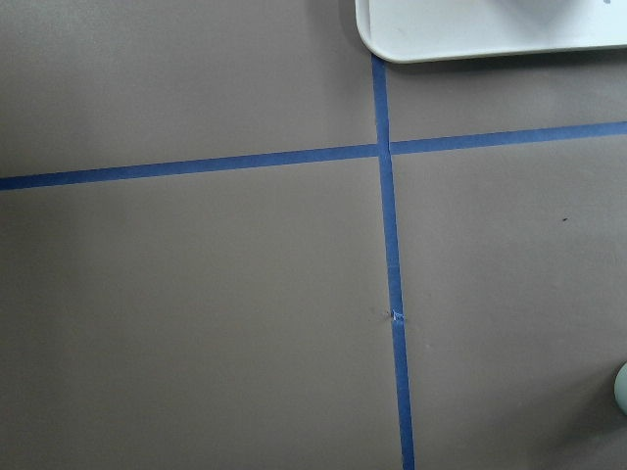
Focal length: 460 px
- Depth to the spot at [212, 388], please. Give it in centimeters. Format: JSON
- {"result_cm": 37.3}
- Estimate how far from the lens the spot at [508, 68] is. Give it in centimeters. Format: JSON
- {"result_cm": 35.1}
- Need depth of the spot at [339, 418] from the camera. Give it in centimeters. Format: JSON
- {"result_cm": 37.2}
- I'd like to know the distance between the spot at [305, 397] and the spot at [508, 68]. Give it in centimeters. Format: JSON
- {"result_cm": 30.5}
